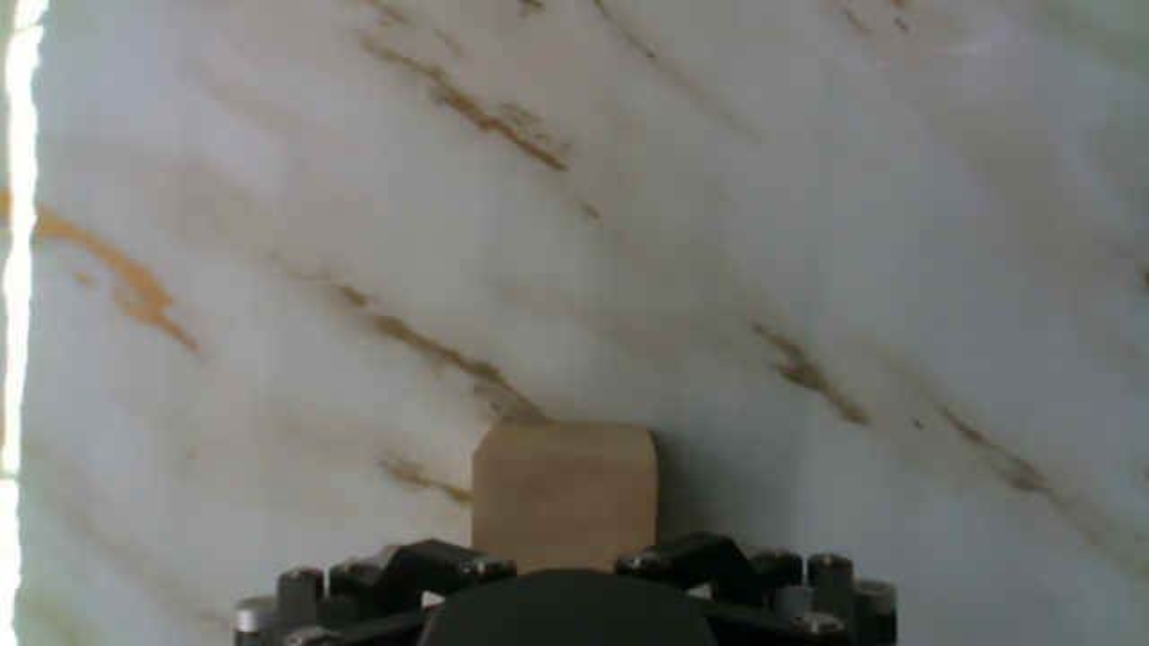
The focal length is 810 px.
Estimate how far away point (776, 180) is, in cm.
30.5
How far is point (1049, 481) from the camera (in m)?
0.312
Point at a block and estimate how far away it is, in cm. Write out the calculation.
Pixel: (564, 487)
Edge pixels: (473, 497), (656, 497)
Size in the image = 656 − 473 = 183 px
Actual size ≈ 5.8 cm
Depth = focal length × actual size ÷ size in the image = 810 × 5.8 ÷ 183 = 25.7 cm
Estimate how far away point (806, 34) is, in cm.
30.1
